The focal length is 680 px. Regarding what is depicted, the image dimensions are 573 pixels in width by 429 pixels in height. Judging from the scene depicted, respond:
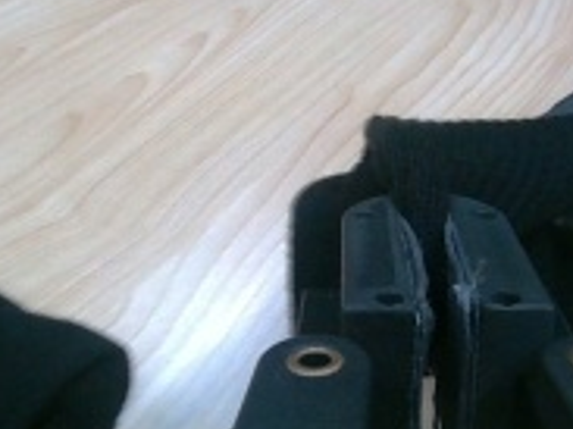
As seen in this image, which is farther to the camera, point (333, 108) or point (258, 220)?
point (333, 108)

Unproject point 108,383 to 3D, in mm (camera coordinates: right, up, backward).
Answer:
(-50, -48, -197)

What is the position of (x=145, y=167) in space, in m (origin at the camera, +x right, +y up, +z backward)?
(-0.060, 0.020, -0.302)

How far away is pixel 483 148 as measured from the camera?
138 mm

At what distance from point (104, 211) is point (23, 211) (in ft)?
0.103

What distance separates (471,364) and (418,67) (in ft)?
1.016

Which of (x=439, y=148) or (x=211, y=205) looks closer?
(x=439, y=148)

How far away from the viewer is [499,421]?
0.077 meters

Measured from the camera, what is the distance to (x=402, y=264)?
89 mm

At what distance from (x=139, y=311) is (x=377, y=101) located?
0.164 meters

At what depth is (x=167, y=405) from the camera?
0.220 m

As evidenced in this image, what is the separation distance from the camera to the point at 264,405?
66 millimetres

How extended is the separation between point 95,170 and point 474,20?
24.4 cm

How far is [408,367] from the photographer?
78 millimetres

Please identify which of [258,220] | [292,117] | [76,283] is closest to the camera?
[76,283]

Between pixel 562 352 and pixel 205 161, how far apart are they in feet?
0.807

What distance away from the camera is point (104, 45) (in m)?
0.370

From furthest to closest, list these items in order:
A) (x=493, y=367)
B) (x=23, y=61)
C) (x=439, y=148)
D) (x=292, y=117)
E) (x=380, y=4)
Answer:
(x=380, y=4), (x=23, y=61), (x=292, y=117), (x=439, y=148), (x=493, y=367)

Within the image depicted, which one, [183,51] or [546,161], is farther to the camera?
[183,51]

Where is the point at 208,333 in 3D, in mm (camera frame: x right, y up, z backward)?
(-27, -41, -240)

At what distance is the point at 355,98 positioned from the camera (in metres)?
0.344

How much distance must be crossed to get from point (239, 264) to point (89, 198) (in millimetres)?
72

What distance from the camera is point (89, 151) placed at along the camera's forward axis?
0.308m
